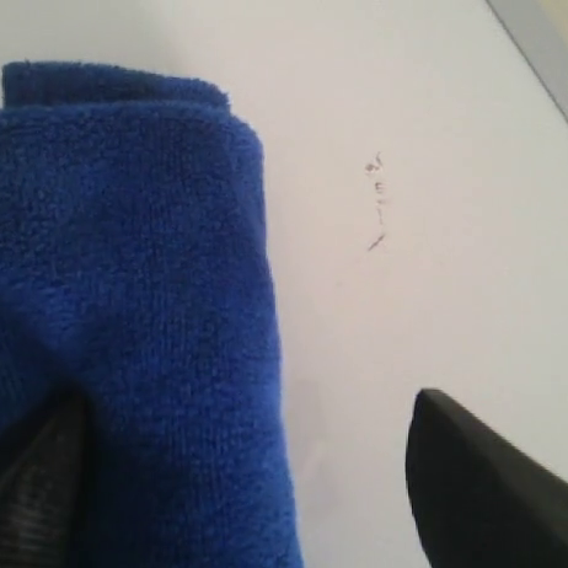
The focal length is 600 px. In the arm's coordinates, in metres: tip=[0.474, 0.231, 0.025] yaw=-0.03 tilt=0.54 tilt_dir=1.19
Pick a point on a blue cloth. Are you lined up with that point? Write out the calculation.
Blue cloth: at (90, 234)
Spot straight below the gripper: (251, 431)
Error right in the image ≈ -0.033 m
Error up in the image ≈ 0.036 m
Image right, in the arm's axes = (cos(yaw), sin(yaw)) = (cos(-0.03), sin(-0.03)) = (1.000, -0.030)
Image up, in the arm's axes = (-sin(yaw), cos(yaw)) = (0.030, 1.000)
Move = error right × image right + error up × image up = -0.033 × (1.000, -0.030) + 0.036 × (0.030, 1.000) = (-0.032, 0.037) m
Target = tip + move = (0.474, 0.231) + (-0.032, 0.037) = (0.442, 0.268) m
Length of the move = √((-0.032)² + 0.037²) = 0.049 m
Lined up (within 0.02 m)? 0.049 ≥ 0.02, so no
